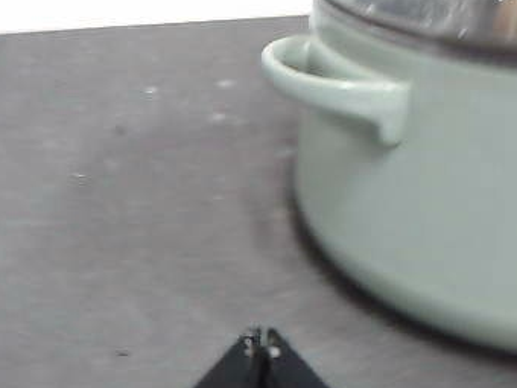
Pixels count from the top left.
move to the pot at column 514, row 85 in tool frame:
right by 0.085 metres / up by 0.030 metres / forward by 0.118 metres
